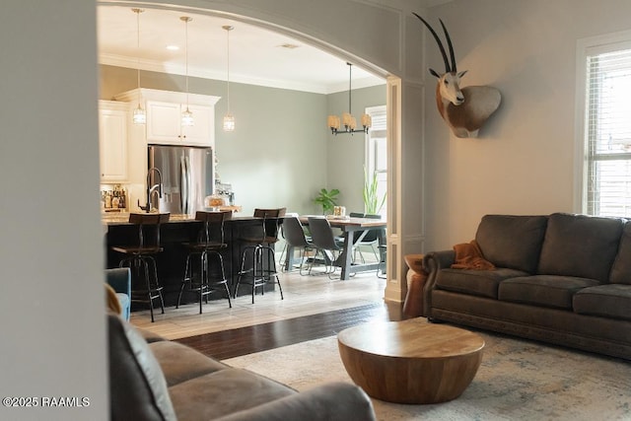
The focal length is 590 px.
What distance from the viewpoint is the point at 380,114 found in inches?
388

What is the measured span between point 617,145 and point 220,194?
19.1ft

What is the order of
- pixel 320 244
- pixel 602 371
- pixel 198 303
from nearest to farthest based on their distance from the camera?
pixel 602 371 < pixel 198 303 < pixel 320 244

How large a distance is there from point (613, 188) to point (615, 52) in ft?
3.82

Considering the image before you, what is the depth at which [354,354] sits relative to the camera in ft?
10.7

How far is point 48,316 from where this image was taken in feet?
3.04

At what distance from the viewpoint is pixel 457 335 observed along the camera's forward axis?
358 centimetres

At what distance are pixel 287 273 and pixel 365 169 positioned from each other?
2.49 m

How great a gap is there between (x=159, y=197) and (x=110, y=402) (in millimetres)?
6939

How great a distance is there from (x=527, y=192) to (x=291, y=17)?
279 centimetres

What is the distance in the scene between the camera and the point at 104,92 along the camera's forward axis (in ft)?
27.0

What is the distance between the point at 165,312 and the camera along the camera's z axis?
233 inches

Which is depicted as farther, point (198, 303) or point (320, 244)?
point (320, 244)

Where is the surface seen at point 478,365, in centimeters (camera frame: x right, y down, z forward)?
(92, 88, 331)

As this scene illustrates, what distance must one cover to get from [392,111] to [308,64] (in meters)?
2.89

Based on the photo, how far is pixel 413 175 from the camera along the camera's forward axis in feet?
21.2

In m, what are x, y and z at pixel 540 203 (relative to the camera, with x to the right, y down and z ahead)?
(2.13, -0.07, 5.52)

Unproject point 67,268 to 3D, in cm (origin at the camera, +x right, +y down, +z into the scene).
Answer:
(-40, 9, 93)

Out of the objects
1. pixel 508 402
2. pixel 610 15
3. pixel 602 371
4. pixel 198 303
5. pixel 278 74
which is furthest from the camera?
pixel 278 74

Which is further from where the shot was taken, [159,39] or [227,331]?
[159,39]

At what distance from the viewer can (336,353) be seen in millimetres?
4348

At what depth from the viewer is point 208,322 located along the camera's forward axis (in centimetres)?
546

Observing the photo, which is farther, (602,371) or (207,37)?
(207,37)
